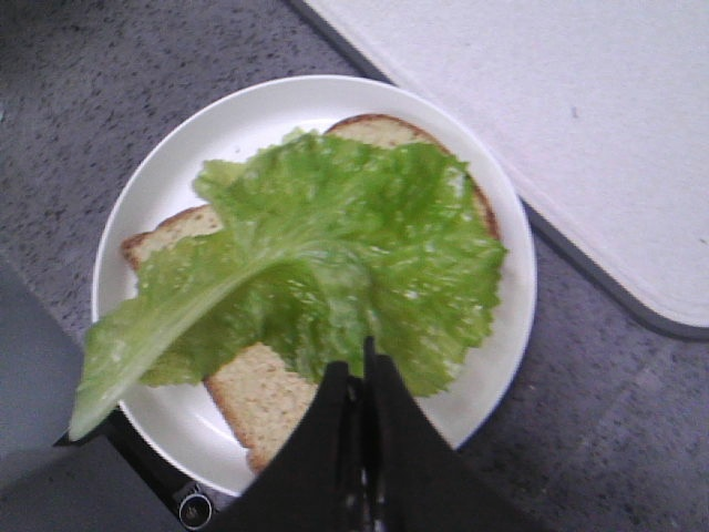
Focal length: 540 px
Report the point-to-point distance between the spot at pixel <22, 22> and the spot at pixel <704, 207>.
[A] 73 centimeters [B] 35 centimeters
B
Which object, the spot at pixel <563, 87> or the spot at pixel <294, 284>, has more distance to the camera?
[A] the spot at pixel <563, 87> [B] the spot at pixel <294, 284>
A
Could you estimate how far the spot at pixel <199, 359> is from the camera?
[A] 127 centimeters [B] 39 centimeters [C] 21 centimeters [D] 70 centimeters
C
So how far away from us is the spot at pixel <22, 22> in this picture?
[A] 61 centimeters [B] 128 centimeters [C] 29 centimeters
C
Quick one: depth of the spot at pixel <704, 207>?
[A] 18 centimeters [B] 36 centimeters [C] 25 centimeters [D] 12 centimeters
C
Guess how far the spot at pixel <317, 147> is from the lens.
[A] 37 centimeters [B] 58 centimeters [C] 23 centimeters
C
